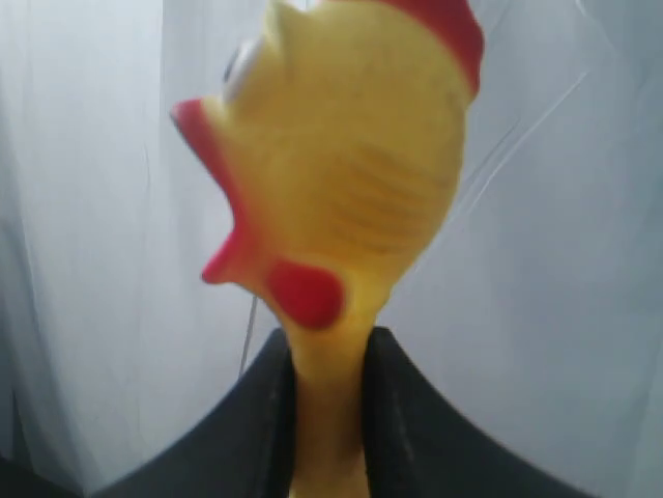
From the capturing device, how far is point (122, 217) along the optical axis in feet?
2.156

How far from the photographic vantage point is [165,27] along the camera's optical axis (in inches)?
23.66

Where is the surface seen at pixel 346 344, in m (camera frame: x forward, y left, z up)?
(0.097, -0.003, -0.022)

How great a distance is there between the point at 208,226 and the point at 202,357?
159 mm

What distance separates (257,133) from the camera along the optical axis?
88 mm

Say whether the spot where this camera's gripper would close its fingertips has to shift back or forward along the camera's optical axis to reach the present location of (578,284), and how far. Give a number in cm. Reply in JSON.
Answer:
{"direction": "forward", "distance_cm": 31.5}

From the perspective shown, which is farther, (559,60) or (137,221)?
(137,221)

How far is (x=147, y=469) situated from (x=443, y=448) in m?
0.039

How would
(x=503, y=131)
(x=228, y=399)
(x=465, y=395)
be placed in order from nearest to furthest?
(x=228, y=399) → (x=503, y=131) → (x=465, y=395)

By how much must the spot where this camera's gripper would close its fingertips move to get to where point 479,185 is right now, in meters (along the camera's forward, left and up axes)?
(0.341, -0.135, 0.070)

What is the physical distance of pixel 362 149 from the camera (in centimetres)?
9.0

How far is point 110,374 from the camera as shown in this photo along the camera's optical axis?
2.273 ft

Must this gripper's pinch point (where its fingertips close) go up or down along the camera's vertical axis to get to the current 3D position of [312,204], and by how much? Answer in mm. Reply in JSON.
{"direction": "up", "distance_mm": 36}

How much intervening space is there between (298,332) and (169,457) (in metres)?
0.033

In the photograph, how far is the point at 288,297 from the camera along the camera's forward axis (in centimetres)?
9.3

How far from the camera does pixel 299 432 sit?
0.347 feet

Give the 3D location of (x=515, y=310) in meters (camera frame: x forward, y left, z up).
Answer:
(0.459, -0.166, -0.074)

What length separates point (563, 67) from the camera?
0.424 m

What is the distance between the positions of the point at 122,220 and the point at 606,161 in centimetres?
54.7

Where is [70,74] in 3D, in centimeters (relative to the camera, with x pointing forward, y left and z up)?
(67.8, 34.0, 20.1)

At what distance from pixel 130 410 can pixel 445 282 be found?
464mm

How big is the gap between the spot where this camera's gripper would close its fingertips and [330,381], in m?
0.022

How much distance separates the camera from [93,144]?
670mm

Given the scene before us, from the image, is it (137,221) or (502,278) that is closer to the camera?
(502,278)

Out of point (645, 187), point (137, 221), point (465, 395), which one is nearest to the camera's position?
point (645, 187)

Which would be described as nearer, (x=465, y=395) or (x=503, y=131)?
(x=503, y=131)

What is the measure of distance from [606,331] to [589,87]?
0.201 metres
